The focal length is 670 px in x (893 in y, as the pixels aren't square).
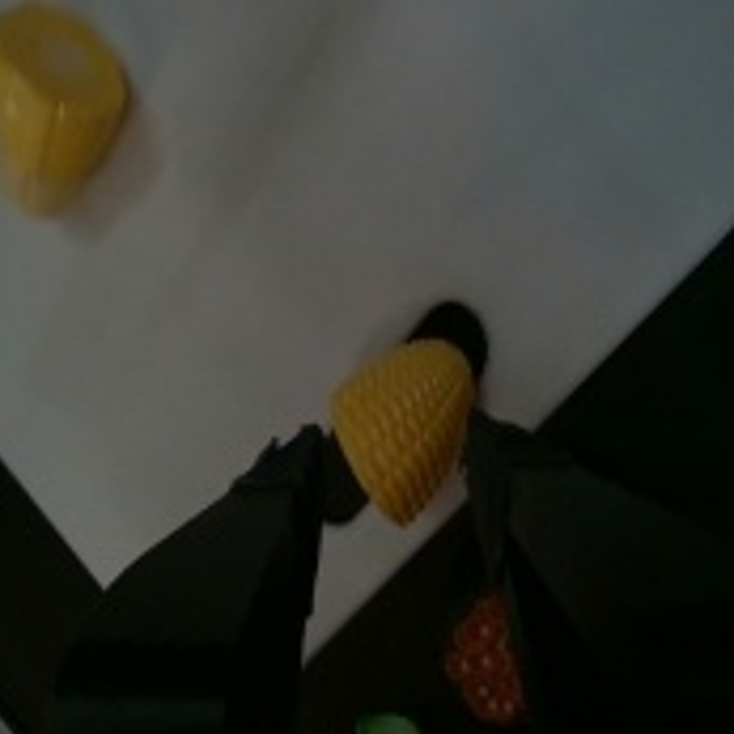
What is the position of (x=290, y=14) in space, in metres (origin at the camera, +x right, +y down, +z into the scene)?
(-0.024, -0.084, 0.211)

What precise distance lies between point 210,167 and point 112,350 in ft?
0.239

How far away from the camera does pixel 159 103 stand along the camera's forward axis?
0.763ft

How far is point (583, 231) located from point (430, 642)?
12.5 centimetres

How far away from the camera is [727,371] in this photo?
19.5cm

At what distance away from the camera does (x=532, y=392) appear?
21.4 cm

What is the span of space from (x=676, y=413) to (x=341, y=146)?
121mm

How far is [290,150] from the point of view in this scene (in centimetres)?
22.1

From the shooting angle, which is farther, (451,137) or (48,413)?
(48,413)

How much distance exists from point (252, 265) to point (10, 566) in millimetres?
173

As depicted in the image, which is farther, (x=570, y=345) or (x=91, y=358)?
(x=91, y=358)

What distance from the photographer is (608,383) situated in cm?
20.6

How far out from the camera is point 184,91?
22.8 cm

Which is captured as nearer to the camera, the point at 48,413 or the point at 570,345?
the point at 570,345

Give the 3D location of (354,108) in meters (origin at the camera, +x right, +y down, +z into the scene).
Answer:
(-0.004, -0.061, 0.211)

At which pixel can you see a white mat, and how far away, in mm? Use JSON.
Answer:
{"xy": [409, 91], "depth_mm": 205}

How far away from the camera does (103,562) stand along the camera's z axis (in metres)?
0.289

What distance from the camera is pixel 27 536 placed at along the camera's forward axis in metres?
0.297
